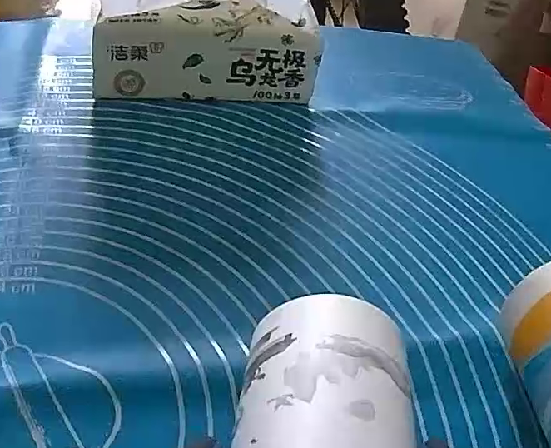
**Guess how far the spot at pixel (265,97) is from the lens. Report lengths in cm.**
Approximately 37.2 cm.

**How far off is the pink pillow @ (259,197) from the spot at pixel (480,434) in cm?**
I can't find the pink pillow in this picture.

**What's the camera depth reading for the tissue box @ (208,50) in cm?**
It's about 34.7 cm away.

